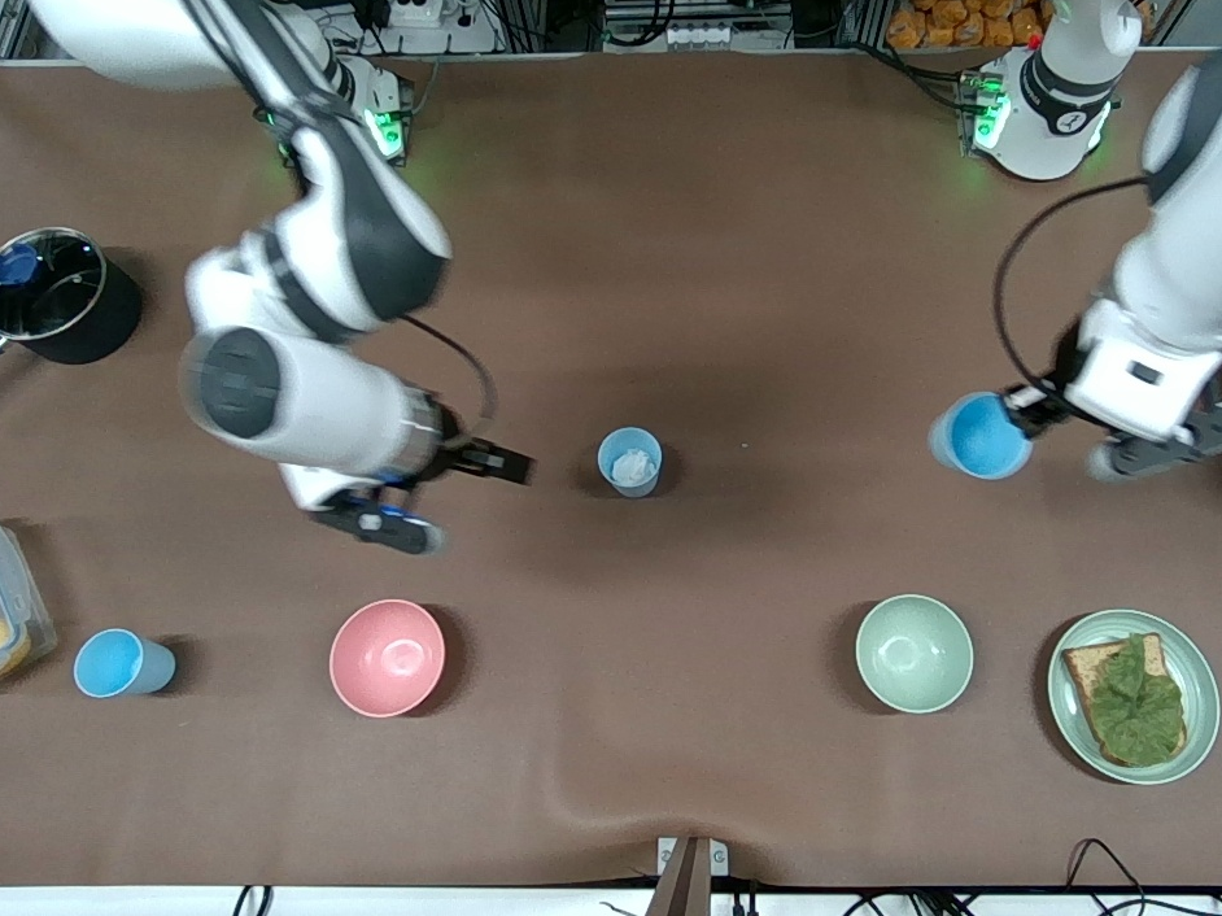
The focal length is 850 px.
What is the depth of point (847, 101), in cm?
130.8
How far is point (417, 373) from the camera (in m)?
1.18
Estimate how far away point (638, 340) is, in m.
1.18
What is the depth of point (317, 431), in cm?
59.3
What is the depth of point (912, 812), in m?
0.97
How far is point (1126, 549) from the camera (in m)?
1.07
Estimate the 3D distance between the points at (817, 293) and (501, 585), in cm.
58.6
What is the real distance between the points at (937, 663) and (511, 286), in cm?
75.8
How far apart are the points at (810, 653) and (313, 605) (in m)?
0.62
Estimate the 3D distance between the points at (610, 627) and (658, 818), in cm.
22.4
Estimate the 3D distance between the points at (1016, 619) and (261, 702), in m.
0.92
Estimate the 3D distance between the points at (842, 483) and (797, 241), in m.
0.37
